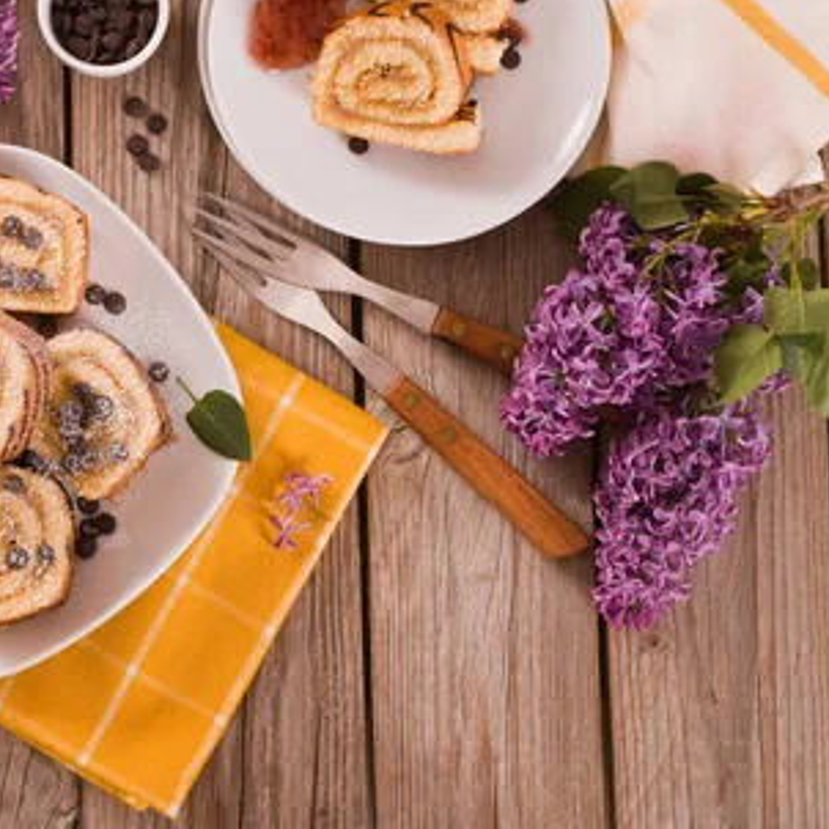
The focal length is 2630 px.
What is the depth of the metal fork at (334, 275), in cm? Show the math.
Edge pixels: (200, 217), (513, 365)
Physical size ≈ 13.9 cm
Size in the image = √((513 - 200)² + (365 - 217)²) = 346 px
Depth = focal length · physical size / size in the image = 2630 · 13.9 / 346 = 105.7 cm
